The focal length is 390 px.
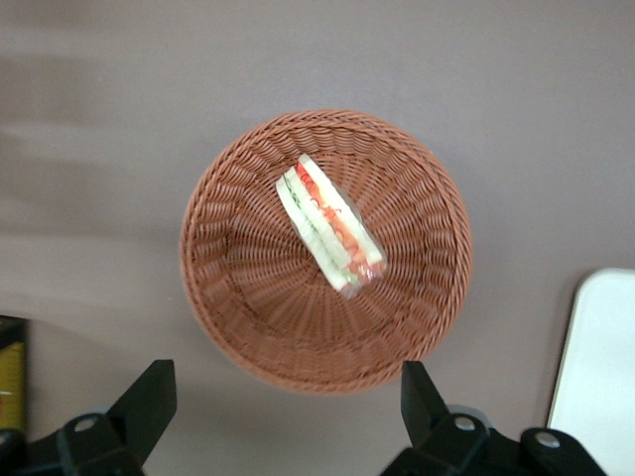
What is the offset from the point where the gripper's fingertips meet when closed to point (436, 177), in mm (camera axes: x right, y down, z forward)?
(121, -115, 199)

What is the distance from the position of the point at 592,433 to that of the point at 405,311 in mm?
289

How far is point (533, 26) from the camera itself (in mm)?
395

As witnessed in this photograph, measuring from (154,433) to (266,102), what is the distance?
357 mm

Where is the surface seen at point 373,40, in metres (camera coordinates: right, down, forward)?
(0.056, -0.213, 0.400)

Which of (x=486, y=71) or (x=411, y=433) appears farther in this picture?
(x=486, y=71)

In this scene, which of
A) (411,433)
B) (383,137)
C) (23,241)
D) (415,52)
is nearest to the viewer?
(411,433)

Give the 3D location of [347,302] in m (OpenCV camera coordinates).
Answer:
(0.031, 0.067, 0.434)

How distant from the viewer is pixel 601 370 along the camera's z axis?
1.496 feet

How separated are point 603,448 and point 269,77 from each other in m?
0.594

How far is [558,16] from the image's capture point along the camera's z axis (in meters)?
0.393

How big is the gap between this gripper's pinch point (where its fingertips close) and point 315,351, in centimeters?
28.6

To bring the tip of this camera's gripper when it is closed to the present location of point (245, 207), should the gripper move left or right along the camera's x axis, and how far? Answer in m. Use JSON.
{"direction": "left", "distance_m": 0.070}

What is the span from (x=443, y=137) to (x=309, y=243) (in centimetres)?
19.9

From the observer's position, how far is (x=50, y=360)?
0.473 m

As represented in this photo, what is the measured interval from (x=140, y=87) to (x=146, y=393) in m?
0.388

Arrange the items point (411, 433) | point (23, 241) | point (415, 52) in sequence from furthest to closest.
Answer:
1. point (23, 241)
2. point (415, 52)
3. point (411, 433)

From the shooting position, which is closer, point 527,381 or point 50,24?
point 50,24

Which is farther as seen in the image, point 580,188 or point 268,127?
point 580,188

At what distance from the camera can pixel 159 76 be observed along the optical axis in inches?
16.20

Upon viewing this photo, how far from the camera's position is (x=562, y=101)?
407 millimetres

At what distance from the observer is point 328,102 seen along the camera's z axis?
412mm

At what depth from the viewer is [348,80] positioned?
408mm

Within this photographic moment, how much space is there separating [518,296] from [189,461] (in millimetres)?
459

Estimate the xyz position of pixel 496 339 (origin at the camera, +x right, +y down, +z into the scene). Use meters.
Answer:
(0.209, 0.114, 0.455)

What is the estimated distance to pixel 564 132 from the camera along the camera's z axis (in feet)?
1.352

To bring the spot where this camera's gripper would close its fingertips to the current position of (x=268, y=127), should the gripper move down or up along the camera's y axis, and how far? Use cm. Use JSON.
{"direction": "up", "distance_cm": 16.2}
